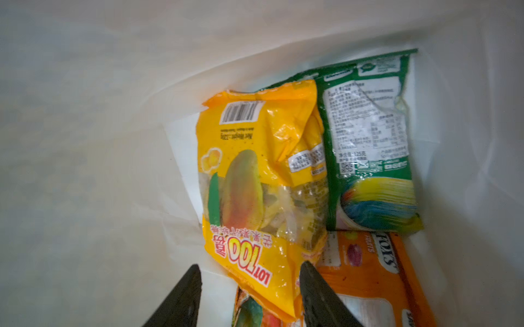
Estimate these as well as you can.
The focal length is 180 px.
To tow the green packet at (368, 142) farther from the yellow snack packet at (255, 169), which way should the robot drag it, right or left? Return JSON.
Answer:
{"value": "right"}
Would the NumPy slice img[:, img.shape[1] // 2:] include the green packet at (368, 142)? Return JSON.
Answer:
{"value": "yes"}
